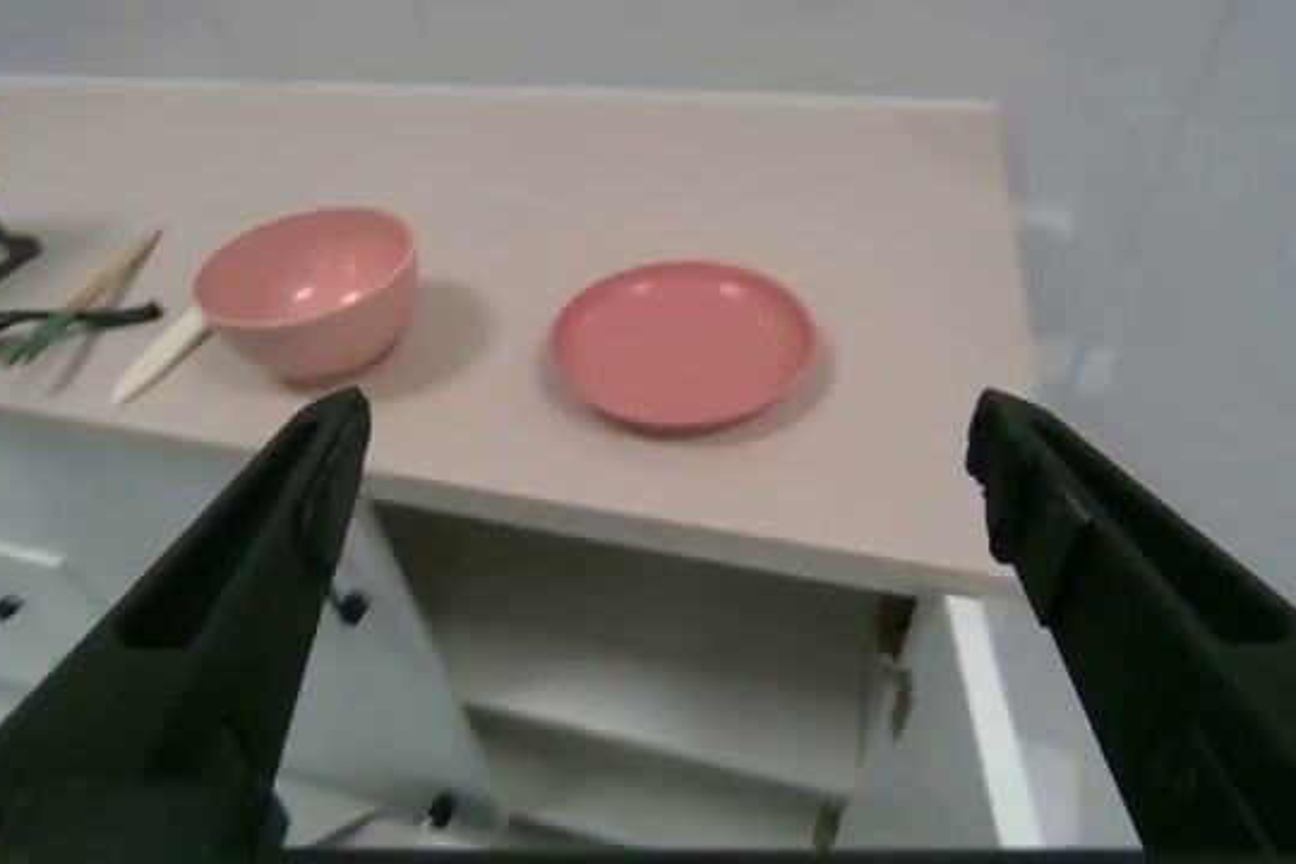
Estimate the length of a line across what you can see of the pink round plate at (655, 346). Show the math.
Actual size ~ 16.5 cm
Endpoints: (550, 346), (814, 346)
Size in pixels = 814 - 550 = 264 px
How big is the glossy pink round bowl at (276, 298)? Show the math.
Actual size ~ 14.2 cm
Endpoints: (201, 308), (415, 282)
Size in pixels = sqrt((415 - 201)**2 + (308 - 282)**2) = 216 px
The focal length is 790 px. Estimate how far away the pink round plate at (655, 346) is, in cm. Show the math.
Distance = focal length * actual size / size in pixels = 790 * 16.5 / 264 = 49.4 cm
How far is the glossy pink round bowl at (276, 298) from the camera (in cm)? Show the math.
Distance = focal length * actual size / size in pixels = 790 * 14.2 / 216 = 51.9 cm
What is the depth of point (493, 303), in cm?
57.2
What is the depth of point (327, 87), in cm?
94.0
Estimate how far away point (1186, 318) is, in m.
0.850
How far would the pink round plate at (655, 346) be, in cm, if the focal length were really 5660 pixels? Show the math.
Distance = focal length * actual size / size in pixels = 5660 * 16.5 / 264 = 353.8 cm
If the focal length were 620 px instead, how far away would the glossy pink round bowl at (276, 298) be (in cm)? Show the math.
Distance = focal length * actual size / size in pixels = 620 * 14.2 / 216 = 40.8 cm
